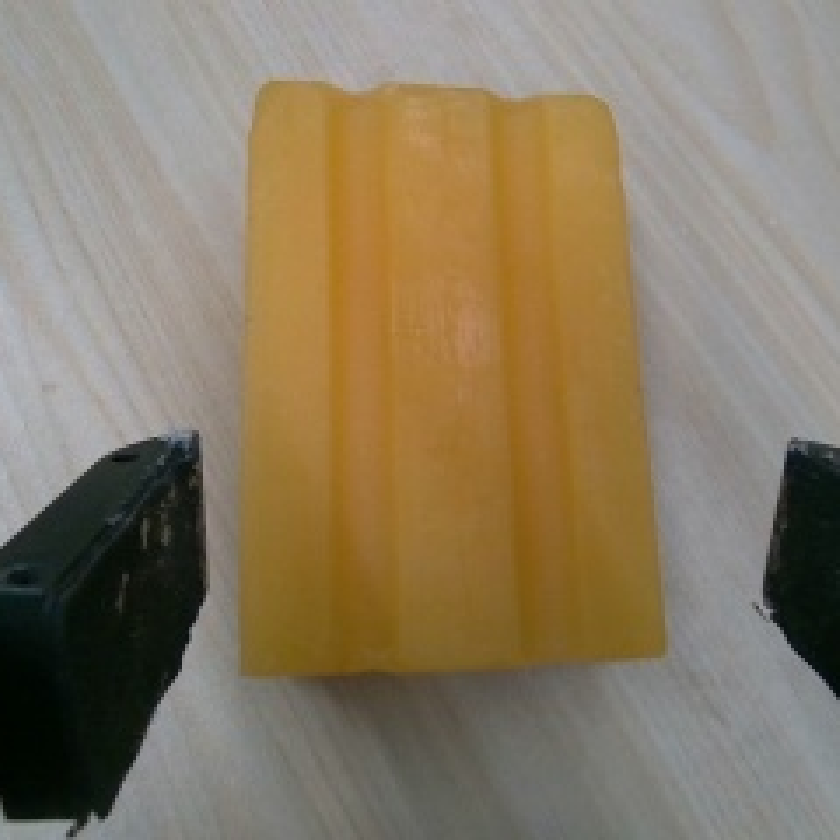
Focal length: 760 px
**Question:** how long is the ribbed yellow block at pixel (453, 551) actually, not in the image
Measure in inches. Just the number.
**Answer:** 4.1

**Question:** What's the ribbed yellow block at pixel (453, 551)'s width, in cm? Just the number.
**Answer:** 6.9

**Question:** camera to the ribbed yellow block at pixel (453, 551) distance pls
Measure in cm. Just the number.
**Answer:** 12.7

